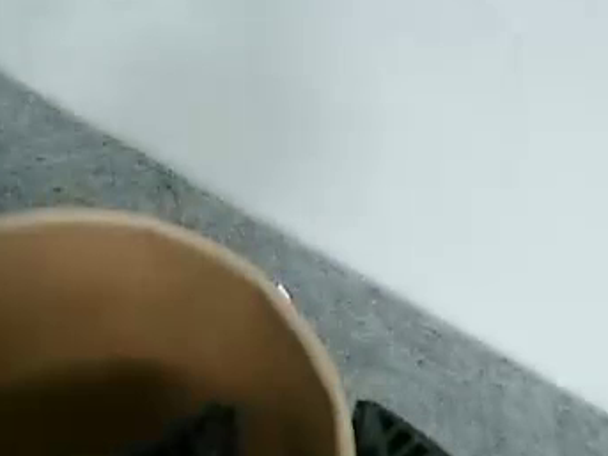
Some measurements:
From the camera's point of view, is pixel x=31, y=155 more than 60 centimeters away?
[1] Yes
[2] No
2
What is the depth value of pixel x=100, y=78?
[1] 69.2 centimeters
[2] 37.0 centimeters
2
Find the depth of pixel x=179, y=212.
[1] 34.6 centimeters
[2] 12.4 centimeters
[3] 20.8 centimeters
1
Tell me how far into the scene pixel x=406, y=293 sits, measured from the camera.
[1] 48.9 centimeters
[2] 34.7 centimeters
2
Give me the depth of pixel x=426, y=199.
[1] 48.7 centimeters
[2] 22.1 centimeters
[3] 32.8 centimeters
3
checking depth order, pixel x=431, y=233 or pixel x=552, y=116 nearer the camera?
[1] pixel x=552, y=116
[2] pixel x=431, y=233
1
